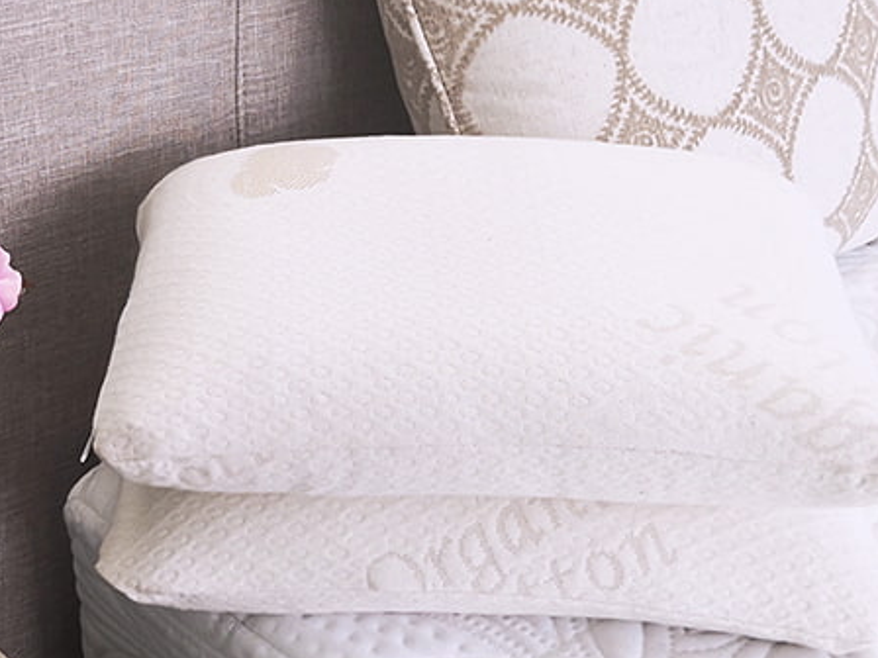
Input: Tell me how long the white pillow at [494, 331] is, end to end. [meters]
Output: ~0.47 meters
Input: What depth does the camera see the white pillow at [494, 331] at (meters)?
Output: ~1.30 meters
